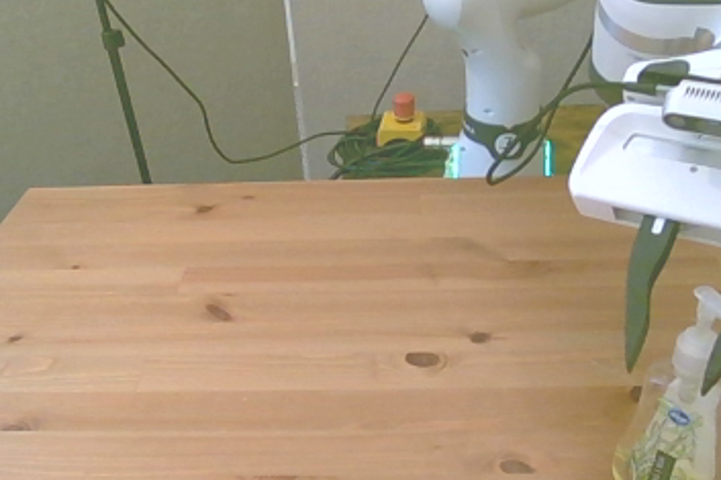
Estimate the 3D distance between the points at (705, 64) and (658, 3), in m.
0.052
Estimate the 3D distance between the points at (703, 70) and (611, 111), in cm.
6.3
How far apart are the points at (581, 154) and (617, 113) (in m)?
0.037
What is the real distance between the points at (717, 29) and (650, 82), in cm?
5.7
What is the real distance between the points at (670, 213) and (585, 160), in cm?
6.9
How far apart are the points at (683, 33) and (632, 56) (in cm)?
4.3
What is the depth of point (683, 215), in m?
0.508
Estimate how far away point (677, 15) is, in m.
0.539
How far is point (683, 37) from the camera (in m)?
0.560
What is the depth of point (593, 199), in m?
0.542
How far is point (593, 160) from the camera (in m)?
0.547
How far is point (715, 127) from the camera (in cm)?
51.2
